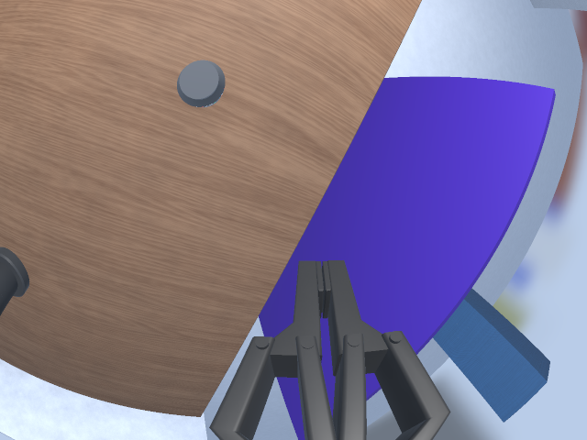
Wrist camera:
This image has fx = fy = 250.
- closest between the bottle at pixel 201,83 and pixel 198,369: The bottle at pixel 201,83
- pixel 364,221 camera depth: 704 millimetres
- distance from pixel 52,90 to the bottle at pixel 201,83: 218 millimetres
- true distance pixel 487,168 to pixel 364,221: 380 millimetres
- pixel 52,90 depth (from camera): 161 millimetres
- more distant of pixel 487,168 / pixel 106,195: Pixel 487,168
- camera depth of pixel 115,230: 262 millimetres
